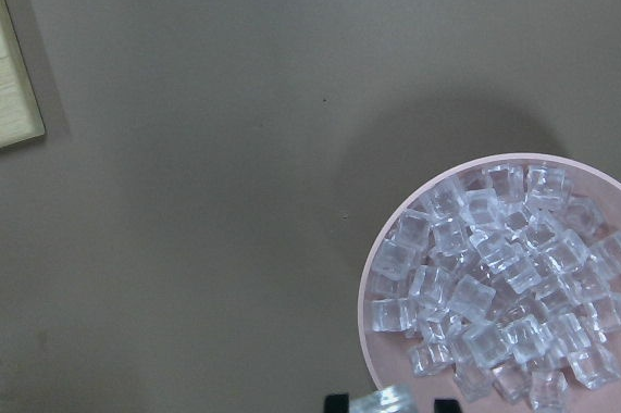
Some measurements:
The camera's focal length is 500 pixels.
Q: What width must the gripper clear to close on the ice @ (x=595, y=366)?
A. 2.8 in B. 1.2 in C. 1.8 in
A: B
